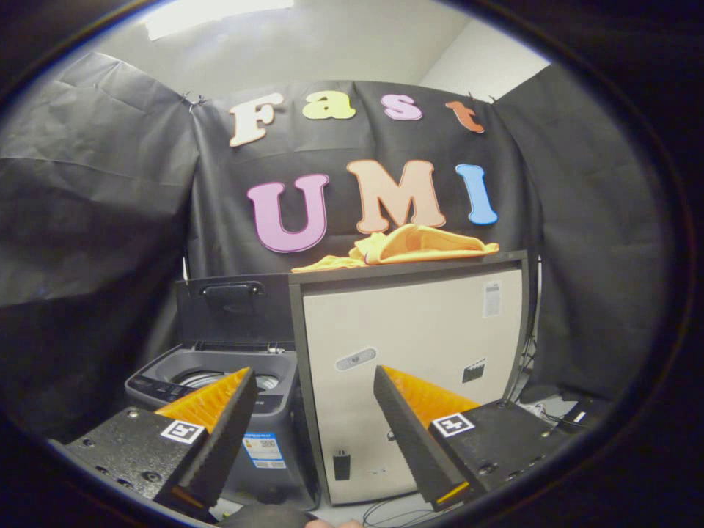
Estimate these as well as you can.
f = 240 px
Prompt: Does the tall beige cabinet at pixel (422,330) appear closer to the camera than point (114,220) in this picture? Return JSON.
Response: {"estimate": true}

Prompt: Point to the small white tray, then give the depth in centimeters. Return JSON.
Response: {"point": null, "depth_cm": null}

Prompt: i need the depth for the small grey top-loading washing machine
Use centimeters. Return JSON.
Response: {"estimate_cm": 29.7}

